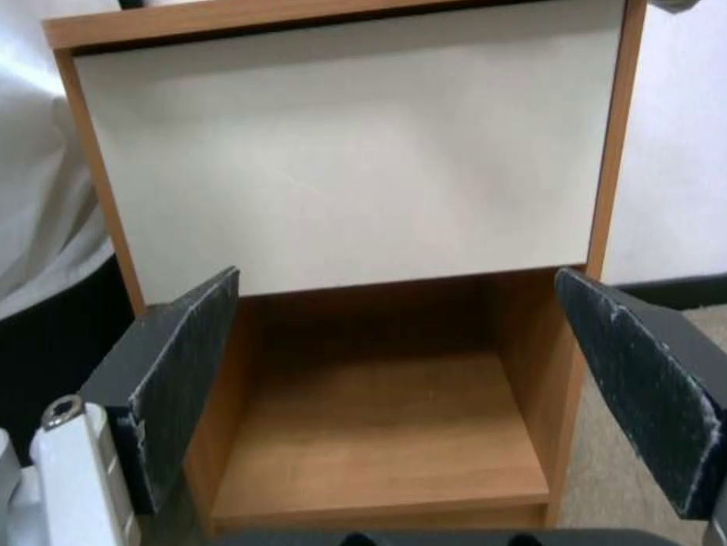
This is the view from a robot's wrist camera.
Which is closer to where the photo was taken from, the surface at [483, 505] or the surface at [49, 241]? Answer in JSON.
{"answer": "surface at [49, 241]"}

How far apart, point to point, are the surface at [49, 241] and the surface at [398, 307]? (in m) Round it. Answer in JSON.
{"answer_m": 0.48}

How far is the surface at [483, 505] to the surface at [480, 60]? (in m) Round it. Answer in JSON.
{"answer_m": 0.34}

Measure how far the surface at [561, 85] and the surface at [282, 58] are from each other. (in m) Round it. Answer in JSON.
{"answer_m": 0.18}

